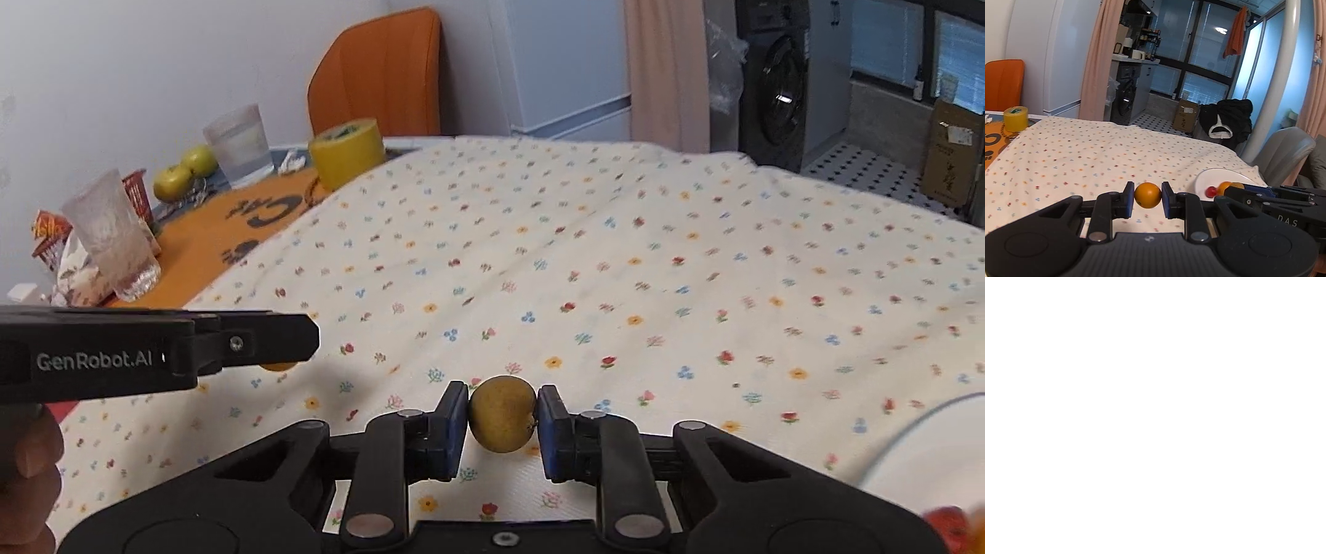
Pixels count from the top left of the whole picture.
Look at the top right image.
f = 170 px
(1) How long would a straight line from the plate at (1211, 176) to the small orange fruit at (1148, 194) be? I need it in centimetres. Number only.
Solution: 27.9
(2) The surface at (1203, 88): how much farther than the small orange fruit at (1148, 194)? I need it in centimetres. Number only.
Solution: 259.0
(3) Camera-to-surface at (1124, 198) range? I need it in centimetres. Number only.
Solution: 10.6
